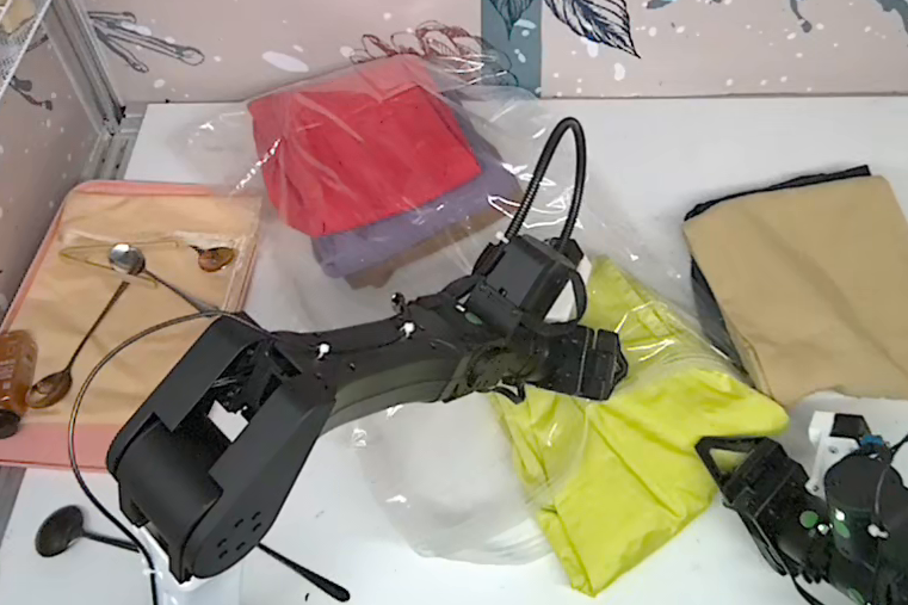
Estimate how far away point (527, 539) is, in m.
0.85
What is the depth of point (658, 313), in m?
0.94
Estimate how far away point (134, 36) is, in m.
1.20
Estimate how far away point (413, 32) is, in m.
1.21
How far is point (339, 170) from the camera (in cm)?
103.9
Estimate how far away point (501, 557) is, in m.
0.83
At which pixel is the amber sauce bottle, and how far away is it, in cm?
(8, 359), 93.2 cm
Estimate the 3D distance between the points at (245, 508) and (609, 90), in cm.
89.4
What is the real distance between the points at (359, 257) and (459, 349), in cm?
36.8
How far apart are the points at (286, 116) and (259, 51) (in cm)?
19.6
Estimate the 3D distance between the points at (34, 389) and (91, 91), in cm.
46.1
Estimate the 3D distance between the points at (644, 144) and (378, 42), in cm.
40.3
